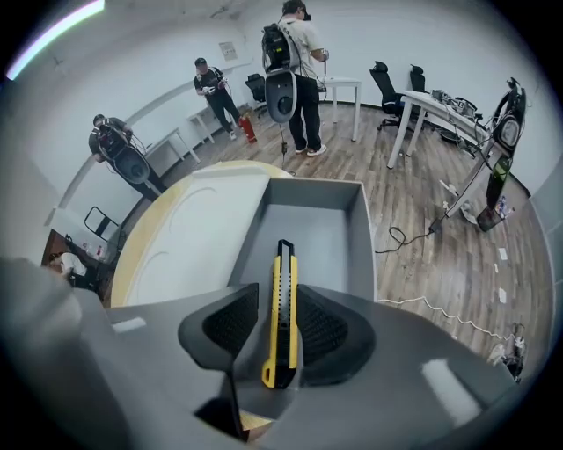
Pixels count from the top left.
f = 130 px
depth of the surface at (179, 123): 193 centimeters
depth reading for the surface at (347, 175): 109 centimeters
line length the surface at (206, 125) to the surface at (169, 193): 308 centimeters
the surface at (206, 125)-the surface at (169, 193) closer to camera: the surface at (169, 193)
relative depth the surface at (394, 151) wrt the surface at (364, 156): -28 centimeters
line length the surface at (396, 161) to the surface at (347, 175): 65 centimeters
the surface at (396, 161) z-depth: 106 centimeters
